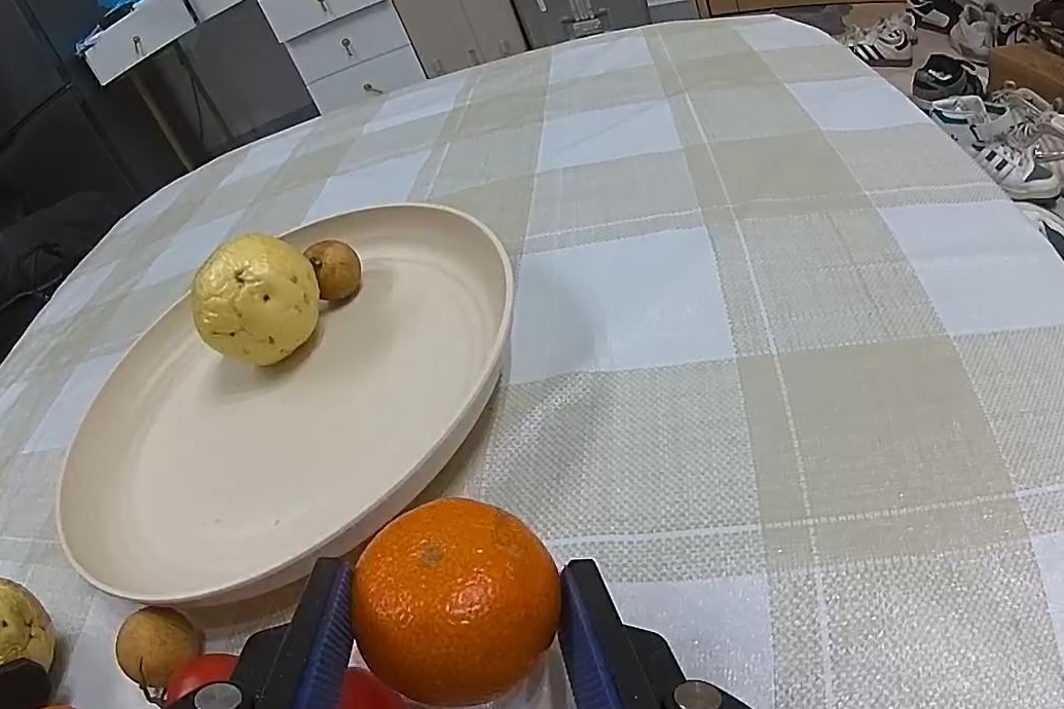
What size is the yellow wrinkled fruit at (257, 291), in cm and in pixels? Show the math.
Physical size ≈ 5.2 cm
Opposite edges: (235, 361), (276, 236)
Size in the image = √((276 − 235)² + (361 − 236)²) = 132 px
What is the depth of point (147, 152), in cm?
232.6
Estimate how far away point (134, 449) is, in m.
0.252
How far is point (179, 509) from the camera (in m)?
0.219
